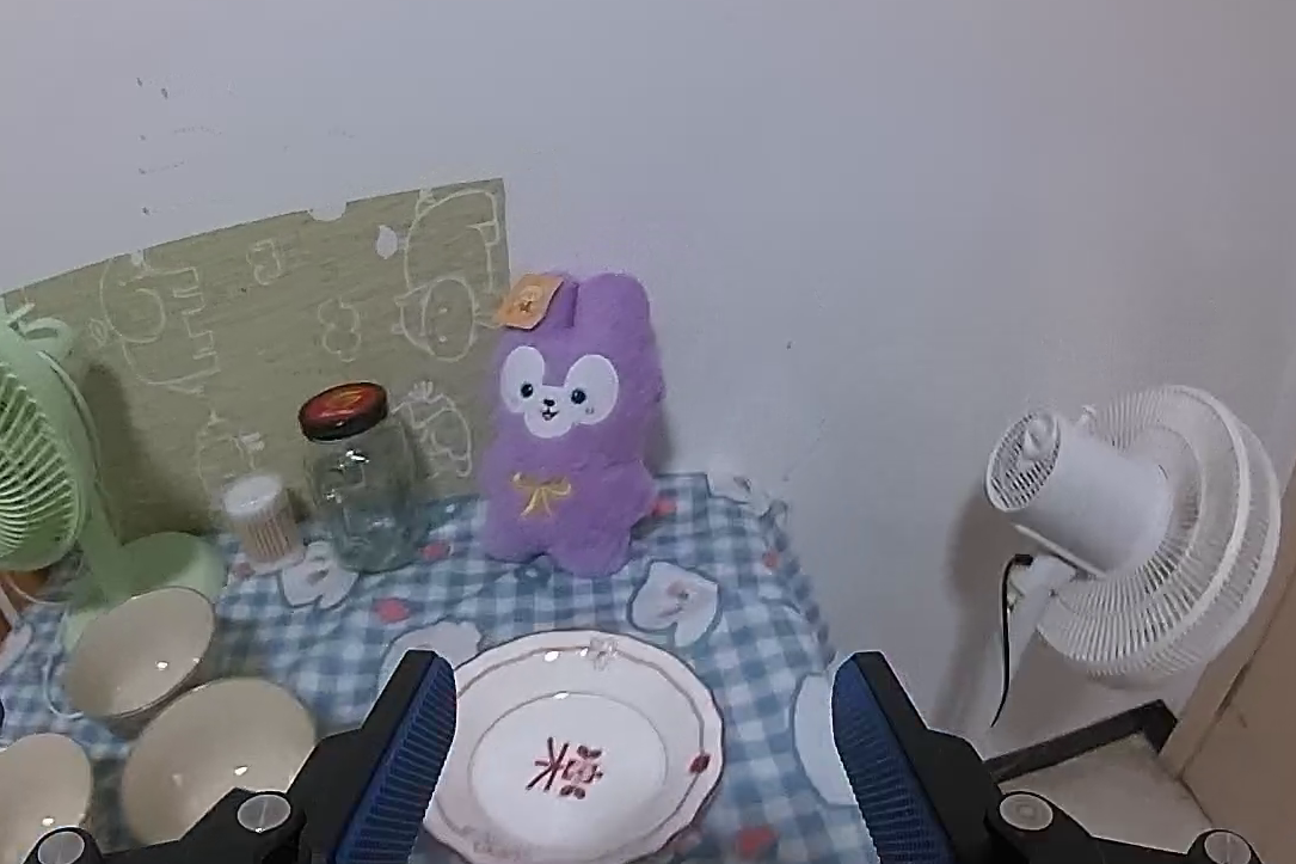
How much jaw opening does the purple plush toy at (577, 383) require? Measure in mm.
~113 millimetres

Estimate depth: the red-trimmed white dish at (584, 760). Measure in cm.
~40.4 centimetres

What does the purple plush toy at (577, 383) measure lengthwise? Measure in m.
~0.217 metres

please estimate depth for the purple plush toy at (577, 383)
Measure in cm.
~52.1 centimetres

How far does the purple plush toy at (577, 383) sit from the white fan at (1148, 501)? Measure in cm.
~48.7 centimetres

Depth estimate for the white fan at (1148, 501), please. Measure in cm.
~52.2 centimetres

